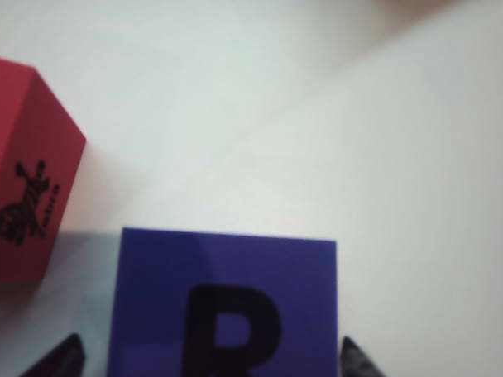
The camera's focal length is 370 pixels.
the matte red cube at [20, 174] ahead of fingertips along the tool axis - 1.9 centimetres.
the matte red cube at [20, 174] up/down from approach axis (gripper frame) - Up 4.0 centimetres.
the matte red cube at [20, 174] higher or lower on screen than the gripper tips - Higher.
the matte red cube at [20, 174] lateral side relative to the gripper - Left.
